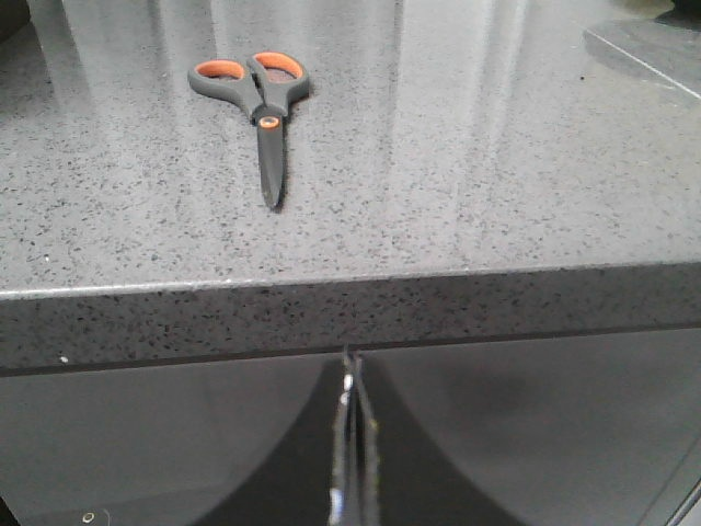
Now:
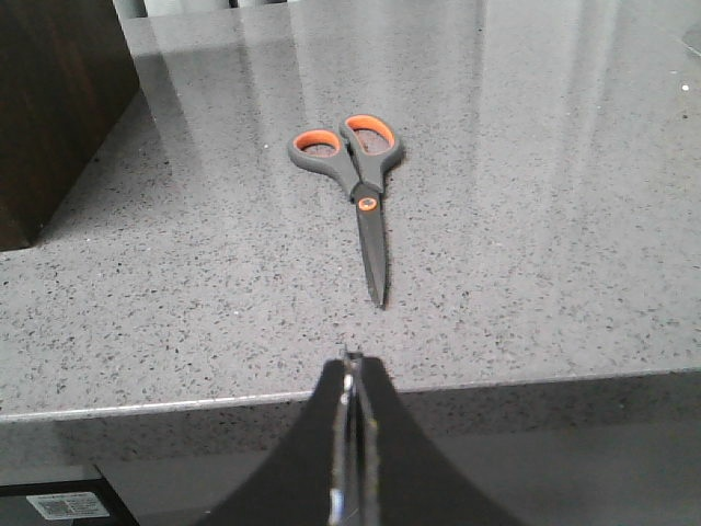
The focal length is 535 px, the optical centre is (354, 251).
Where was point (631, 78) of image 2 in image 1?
[535, 48]
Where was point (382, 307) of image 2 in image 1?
[276, 210]
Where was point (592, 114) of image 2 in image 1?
[497, 71]
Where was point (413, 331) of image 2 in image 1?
[307, 231]
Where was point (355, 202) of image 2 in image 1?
[256, 122]
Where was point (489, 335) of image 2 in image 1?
[385, 236]
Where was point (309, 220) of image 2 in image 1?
[204, 137]
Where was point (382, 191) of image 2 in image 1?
[287, 115]
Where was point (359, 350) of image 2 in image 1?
[247, 246]
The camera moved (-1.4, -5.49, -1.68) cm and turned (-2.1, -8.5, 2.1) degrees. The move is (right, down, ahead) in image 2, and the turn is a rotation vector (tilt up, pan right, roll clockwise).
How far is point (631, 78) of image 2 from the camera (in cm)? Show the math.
In image 1: (535, 48)
Lens distortion: small
Corrected for the turn = (535, 48) rotated by (2.1, 8.5, -2.1) degrees = (624, 3)
Parallax in y = 3 - 78 = -75 px
Pixels from centre = 3 - 251 = -248 px
Depth = (focal length * move down - pixels from centre * move ahead) / parallax = (535 * (-5.49) - (-248) * (-1.68)) / (-75) = (-2937.15 - 416.64) / (-75) = -3353.79 / (-75) = 44.7 cm
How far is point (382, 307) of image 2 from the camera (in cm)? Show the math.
In image 1: (276, 210)
Lens distortion: small
Corrected for the turn = (276, 210) rotated by (2.1, 8.5, -2.1) degrees = (354, 192)
Parallax in y = 192 - 307 = -115 px
Pixels from centre = 192 - 251 = -59 px
Depth = (focal length * move down - pixels from centre * move ahead) / parallax = (535 * (-5.49) - (-59) * (-1.68)) / (-115) = (-2937.15 - 99.12) / (-115) = -3036.27 / (-115) = 26.4 cm
